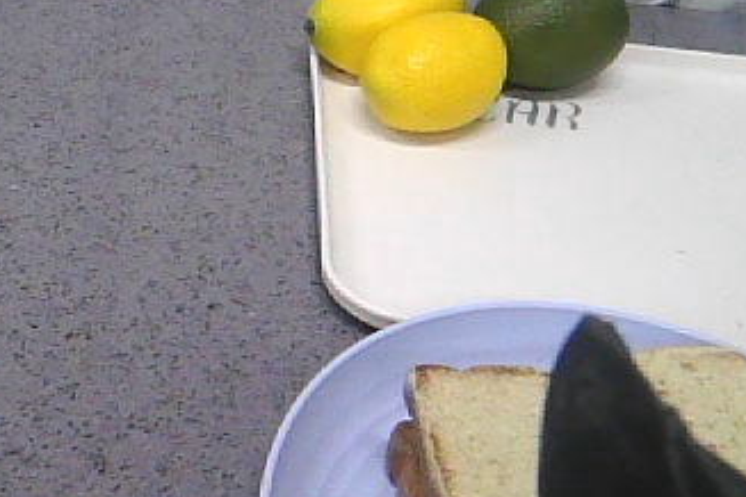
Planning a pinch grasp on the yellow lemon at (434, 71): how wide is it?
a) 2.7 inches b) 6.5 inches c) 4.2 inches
a
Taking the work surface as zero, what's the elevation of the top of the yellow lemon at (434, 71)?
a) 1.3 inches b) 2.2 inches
b
